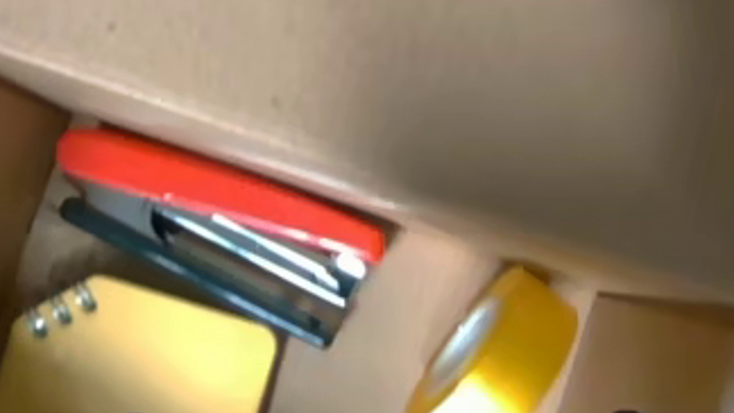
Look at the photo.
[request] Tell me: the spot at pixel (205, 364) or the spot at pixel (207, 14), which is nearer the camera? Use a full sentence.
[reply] Comparing how far the spot at pixel (205, 364) and the spot at pixel (207, 14) are from the camera, the nearer is the spot at pixel (207, 14).
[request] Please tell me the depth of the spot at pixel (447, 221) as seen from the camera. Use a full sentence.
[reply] The distance from the camera to the spot at pixel (447, 221) is 15 centimetres.
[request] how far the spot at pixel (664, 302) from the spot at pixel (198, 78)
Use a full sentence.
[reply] A string stretched from the spot at pixel (664, 302) to the spot at pixel (198, 78) would measure 12 centimetres.
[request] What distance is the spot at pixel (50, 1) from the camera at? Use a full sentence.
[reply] Along the camera's viewing axis, the spot at pixel (50, 1) is 15 centimetres out.
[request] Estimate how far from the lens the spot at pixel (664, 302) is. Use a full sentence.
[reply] From where the picture was taken, the spot at pixel (664, 302) is about 18 centimetres away.
